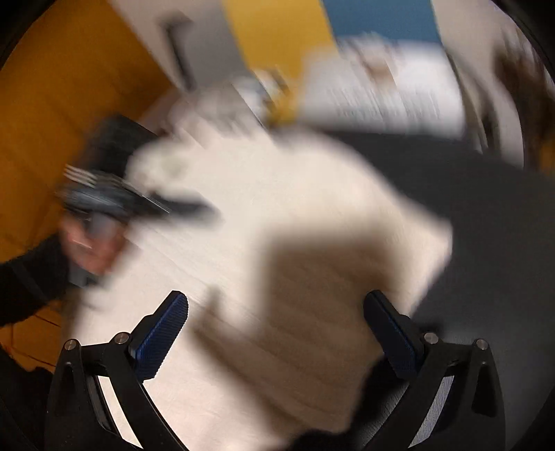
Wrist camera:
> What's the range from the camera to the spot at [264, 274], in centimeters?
The spot at [264, 274] sits about 14.2 cm away.
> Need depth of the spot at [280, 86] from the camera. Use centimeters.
Approximately 67.2 cm.
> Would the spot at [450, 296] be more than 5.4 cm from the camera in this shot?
yes
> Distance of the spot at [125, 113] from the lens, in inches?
Estimated at 39.5 in.
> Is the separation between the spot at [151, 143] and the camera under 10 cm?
no
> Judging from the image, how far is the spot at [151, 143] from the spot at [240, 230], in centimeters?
Best guess: 18.7 cm.
